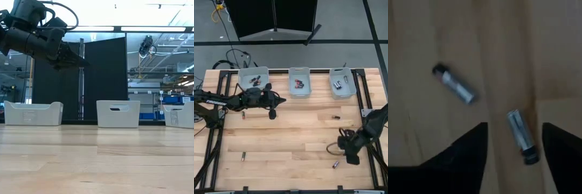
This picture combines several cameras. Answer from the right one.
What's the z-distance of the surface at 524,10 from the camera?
13.9 centimeters.
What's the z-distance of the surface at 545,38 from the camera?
13.5 centimeters.
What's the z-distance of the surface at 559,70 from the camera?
13.4 centimeters.
